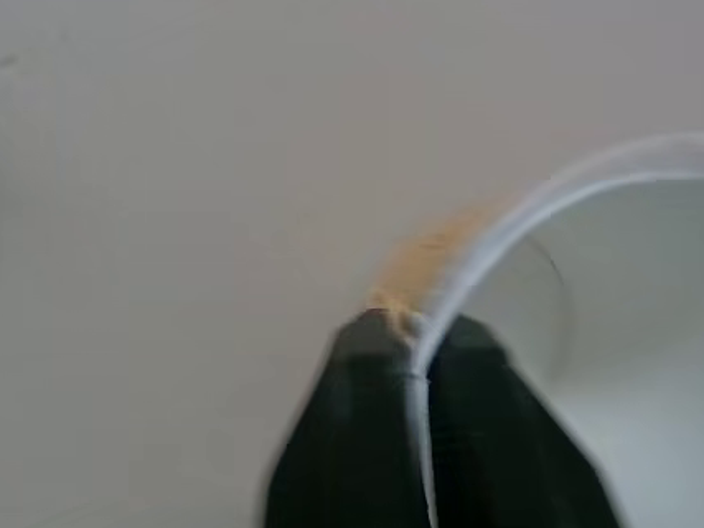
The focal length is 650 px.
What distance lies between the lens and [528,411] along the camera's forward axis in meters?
0.069

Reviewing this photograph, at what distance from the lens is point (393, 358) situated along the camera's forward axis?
0.243 ft

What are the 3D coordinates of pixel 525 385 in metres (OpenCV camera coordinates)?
(0.019, 0.014, 0.073)

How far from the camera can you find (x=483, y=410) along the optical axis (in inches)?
2.68

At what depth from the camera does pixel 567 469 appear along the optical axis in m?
0.065

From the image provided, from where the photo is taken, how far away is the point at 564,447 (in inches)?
2.63

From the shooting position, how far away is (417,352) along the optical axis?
0.078m

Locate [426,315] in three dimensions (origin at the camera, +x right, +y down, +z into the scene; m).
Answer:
(0.009, 0.007, 0.082)

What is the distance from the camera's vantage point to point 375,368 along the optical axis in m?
0.073

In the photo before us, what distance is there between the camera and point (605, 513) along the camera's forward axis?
0.208 feet

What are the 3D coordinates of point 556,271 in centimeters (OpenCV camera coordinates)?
(4.1, 0.2, 13.2)

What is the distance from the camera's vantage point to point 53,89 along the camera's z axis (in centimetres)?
14.3
